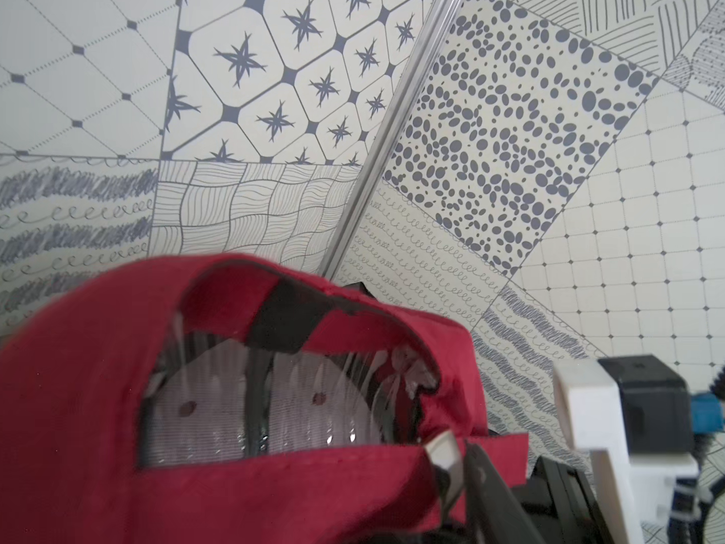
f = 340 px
In camera coordinates, the spot at (110, 99) has a depth of 32.5 centimetres.
Measured in 3D, the distance from the spot at (56, 260) to the spot at (478, 270) is 57.8 centimetres.
Weighing the spot at (56, 260) against the spot at (39, 85) for camera distance, the nearer is the spot at (39, 85).
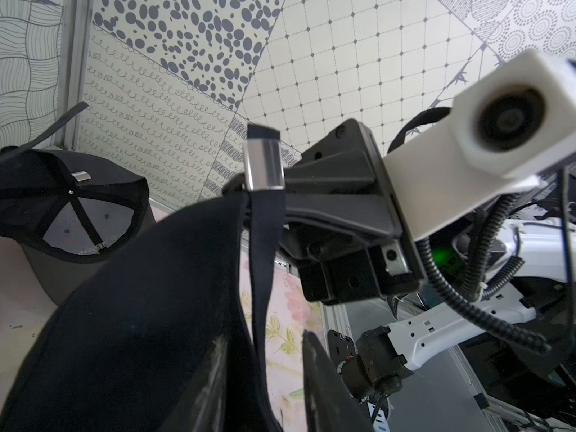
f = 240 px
In camera coordinates, the spot at (287, 16) has a depth of 44.5 centimetres.
Measured in 3D, the distance from the strap seen at (262, 261) to the spot at (15, 59) is 58.2 centimetres.
Weighing the strap seen at (262, 261) against the spot at (389, 66) for camera distance, the nearer is the strap seen at (262, 261).
